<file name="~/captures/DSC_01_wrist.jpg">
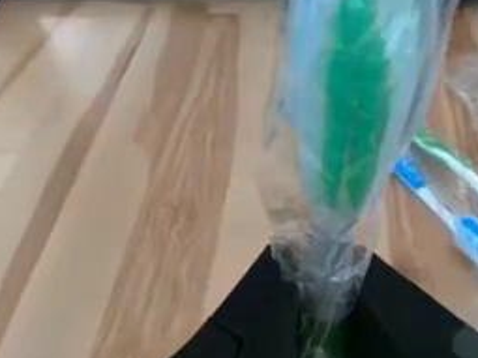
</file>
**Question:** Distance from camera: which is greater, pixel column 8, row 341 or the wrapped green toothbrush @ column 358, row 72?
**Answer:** Pixel column 8, row 341.

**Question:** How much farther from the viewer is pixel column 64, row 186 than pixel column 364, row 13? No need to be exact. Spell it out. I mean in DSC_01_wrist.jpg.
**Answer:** Twenty-eight centimetres.

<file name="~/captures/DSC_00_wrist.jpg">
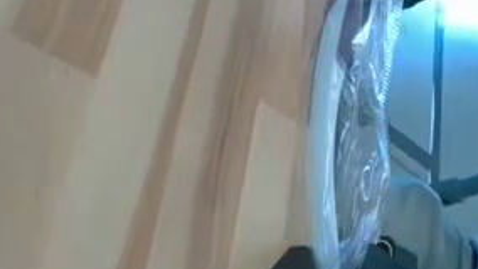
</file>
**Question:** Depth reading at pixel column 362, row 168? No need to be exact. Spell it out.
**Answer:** Eleven centimetres.

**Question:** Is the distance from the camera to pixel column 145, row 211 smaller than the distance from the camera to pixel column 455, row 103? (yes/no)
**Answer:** Yes.

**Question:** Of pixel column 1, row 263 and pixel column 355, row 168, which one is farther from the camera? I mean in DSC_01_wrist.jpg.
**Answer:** Pixel column 1, row 263.

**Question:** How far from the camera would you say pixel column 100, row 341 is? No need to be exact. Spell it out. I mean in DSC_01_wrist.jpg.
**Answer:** Twenty-eight centimetres.

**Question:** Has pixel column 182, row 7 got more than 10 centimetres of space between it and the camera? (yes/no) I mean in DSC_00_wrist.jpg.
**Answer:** Yes.

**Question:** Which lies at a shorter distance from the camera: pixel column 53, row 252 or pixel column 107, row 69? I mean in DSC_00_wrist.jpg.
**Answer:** Pixel column 53, row 252.

